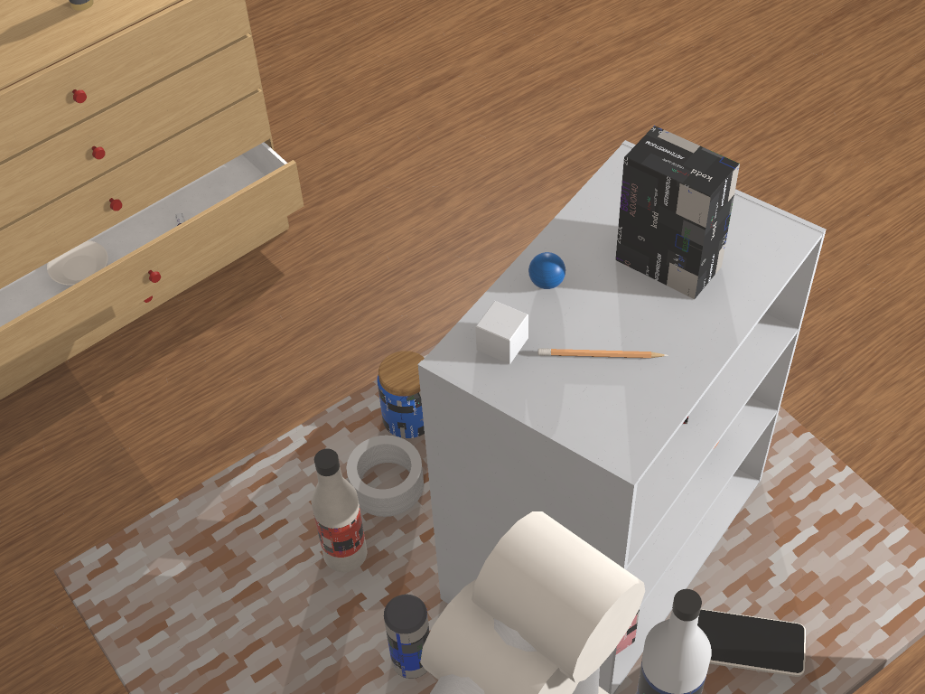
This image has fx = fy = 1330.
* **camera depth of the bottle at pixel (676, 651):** 4.8 ft.
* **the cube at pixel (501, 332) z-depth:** 4.4 ft.
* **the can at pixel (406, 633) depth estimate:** 5.2 ft.
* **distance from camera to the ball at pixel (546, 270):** 4.6 ft.
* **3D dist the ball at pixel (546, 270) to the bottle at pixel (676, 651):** 1.5 ft.
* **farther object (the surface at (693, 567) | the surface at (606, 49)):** The surface at (606, 49).
